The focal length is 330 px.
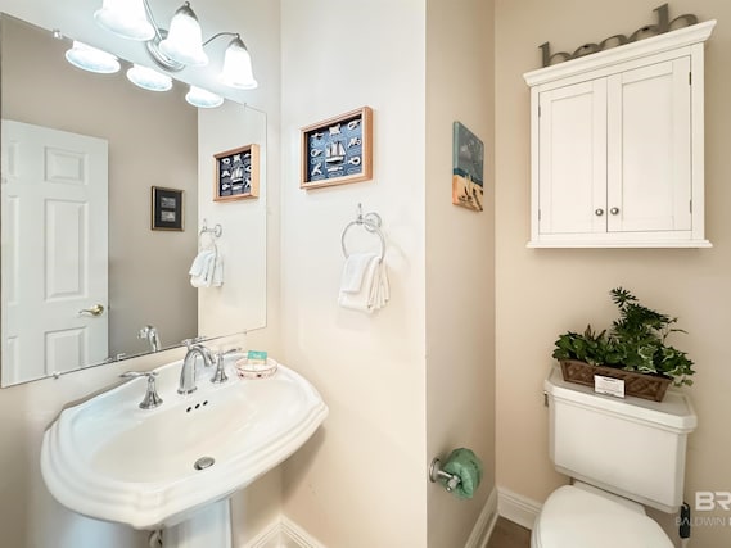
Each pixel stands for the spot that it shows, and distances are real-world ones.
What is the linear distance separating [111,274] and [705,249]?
2.09 m

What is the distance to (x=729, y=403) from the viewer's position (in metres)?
1.21

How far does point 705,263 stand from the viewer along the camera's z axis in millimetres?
1237

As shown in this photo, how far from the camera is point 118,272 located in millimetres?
1033

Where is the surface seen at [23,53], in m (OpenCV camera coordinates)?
(-0.87, -0.57, 0.85)

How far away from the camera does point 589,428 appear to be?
4.04ft

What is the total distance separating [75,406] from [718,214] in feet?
7.25

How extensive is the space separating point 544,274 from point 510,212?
1.14ft

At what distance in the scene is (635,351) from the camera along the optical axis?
117 centimetres

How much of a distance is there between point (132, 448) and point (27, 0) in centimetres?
120

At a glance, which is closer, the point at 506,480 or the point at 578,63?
the point at 578,63

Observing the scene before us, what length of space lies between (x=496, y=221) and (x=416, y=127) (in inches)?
33.4

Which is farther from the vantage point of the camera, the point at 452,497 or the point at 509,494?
the point at 509,494

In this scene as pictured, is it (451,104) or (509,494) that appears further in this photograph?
(509,494)

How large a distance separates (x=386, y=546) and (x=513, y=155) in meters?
1.77

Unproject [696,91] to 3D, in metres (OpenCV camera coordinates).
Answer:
(1.10, -0.61, 1.08)

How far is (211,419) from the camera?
1076mm

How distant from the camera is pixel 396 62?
1.09 m

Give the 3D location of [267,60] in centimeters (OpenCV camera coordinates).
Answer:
(-42, -92, 142)

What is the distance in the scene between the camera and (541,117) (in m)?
1.36

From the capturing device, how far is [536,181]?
138cm
